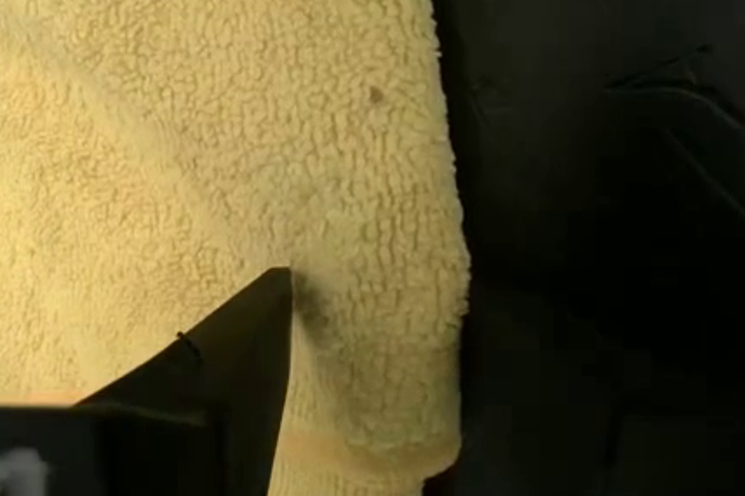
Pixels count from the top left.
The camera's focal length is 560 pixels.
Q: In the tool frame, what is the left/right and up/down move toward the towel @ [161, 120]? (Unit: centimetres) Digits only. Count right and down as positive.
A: -4.2, -2.9
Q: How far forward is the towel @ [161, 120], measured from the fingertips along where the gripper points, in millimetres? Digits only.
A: 15
